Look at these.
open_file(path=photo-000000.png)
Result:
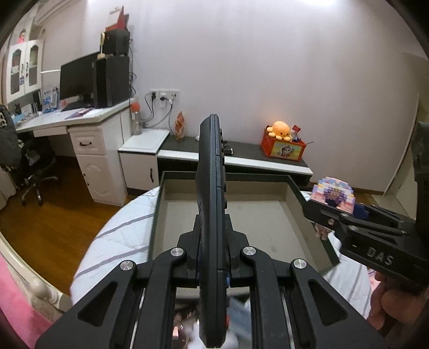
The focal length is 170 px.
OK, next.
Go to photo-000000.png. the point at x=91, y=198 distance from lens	118 cm
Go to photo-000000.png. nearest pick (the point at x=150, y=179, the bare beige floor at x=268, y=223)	the bare beige floor at x=268, y=223
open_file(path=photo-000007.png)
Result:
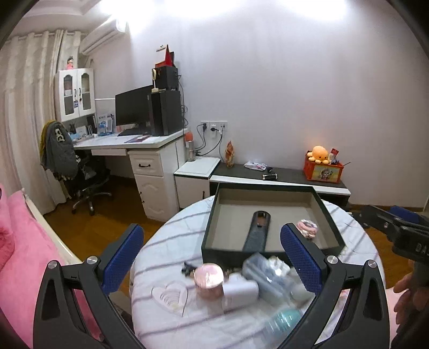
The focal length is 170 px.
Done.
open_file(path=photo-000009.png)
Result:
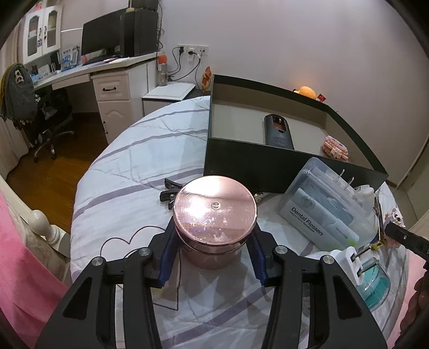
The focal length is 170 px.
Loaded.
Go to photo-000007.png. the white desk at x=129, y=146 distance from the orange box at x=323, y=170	155 cm
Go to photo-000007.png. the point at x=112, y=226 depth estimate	134 cm
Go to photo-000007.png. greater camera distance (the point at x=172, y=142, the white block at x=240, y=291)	the point at x=172, y=142
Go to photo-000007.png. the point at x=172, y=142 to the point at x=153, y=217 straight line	71 cm
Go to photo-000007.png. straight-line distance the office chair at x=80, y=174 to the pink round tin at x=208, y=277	179 cm
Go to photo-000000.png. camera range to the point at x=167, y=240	26 cm
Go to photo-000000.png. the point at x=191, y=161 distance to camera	110 cm
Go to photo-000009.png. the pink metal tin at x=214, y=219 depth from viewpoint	8 cm
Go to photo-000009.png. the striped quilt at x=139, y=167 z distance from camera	16 cm
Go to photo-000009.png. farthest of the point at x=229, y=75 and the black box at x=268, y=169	the point at x=229, y=75
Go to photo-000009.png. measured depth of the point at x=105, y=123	99 cm
